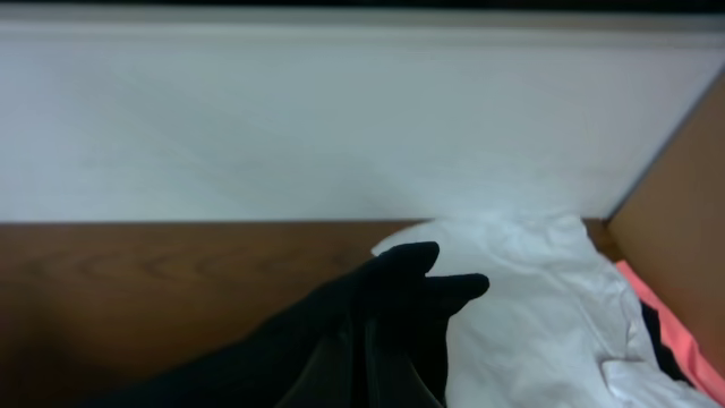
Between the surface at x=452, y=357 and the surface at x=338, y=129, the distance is 374 millimetres.
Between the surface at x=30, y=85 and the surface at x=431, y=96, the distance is 577 millimetres.
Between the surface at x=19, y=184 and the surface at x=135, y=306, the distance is 313 millimetres.
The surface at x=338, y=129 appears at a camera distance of 586 millimetres.
